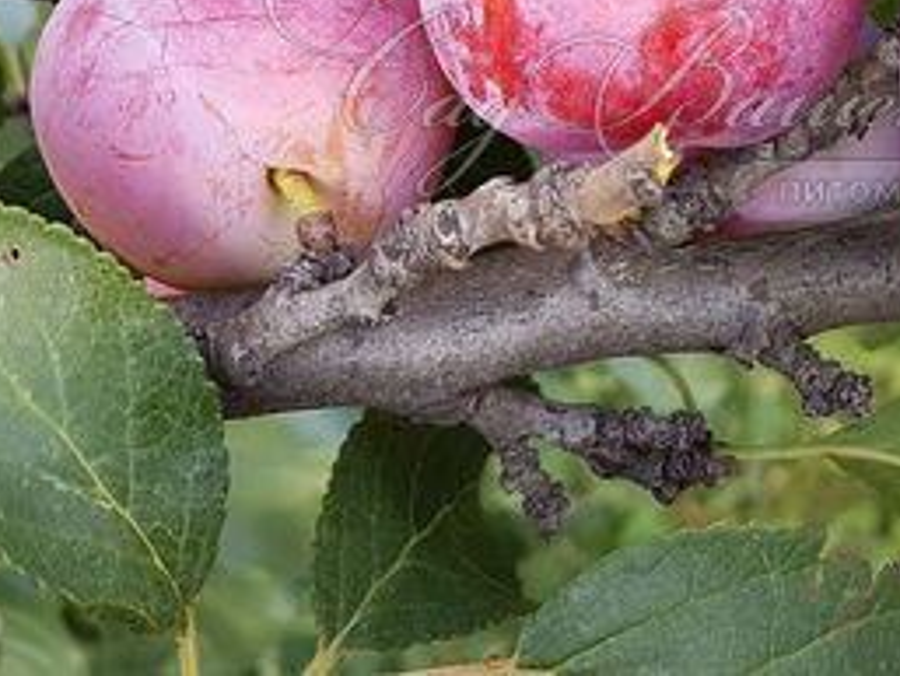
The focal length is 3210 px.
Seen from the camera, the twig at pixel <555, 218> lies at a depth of 31.4 cm.
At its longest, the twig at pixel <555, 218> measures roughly 7.4 cm.
